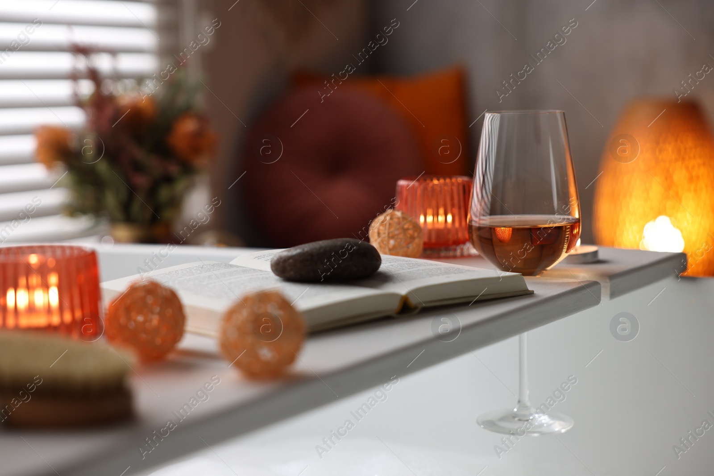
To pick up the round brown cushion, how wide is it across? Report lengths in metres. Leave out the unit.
0.32
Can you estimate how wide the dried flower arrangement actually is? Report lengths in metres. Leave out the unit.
0.29
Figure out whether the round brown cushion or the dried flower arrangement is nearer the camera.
dried flower arrangement
